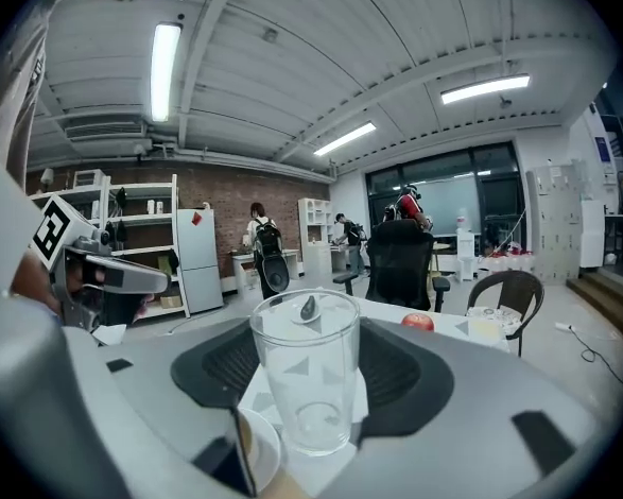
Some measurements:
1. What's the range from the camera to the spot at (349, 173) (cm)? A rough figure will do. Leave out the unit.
412
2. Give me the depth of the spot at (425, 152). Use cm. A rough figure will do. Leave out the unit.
275
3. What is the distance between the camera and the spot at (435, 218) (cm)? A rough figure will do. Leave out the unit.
299
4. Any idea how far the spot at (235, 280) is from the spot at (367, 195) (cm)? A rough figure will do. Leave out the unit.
381
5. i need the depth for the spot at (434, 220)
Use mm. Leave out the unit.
3014
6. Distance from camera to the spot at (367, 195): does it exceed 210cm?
Yep.
